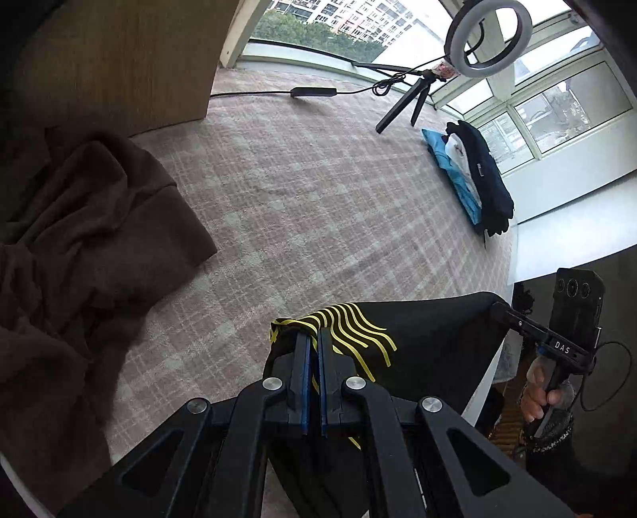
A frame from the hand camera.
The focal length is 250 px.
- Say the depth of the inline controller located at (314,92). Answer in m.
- 0.281 m.
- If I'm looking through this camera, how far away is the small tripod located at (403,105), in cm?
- 36.2 cm.
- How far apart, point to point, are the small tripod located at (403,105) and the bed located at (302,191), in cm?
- 31.8 cm.
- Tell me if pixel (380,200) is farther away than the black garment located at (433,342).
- Yes.
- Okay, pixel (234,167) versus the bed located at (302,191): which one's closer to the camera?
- Pixel (234,167).
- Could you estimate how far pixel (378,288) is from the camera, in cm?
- 25.4 cm.
